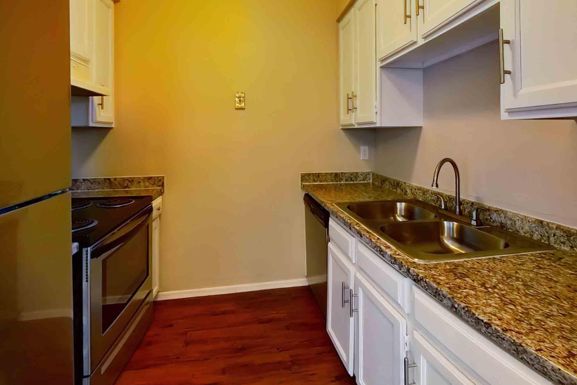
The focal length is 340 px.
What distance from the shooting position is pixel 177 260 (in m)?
2.87

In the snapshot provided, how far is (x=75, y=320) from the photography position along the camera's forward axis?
150cm

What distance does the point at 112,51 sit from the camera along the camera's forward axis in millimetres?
2621

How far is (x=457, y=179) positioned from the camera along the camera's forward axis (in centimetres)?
169

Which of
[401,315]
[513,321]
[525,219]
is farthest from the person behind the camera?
[525,219]

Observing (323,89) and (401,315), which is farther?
(323,89)

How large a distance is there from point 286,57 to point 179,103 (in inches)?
37.4

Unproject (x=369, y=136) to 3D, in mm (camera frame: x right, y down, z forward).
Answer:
(724, -496, 3029)

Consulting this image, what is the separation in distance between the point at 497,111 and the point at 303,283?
212 cm

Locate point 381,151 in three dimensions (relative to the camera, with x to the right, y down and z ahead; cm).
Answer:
(79, -34, 288)

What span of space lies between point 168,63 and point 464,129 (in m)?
2.21

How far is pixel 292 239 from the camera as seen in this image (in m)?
3.03

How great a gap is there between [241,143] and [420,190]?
4.85 feet

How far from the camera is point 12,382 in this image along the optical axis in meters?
0.70

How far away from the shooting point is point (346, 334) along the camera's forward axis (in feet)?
5.75

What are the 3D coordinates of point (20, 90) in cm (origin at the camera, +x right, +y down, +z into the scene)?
(-55, -21, 73)

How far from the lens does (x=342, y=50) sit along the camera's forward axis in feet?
9.26

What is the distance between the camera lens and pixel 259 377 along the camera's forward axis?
1874mm

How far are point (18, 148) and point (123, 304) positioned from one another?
143 cm

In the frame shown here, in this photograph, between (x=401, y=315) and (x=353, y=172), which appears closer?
(x=401, y=315)

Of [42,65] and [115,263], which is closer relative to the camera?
[42,65]

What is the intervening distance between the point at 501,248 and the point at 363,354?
2.46 feet

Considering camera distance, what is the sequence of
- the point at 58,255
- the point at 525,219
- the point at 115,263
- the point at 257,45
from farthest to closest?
the point at 257,45
the point at 115,263
the point at 525,219
the point at 58,255
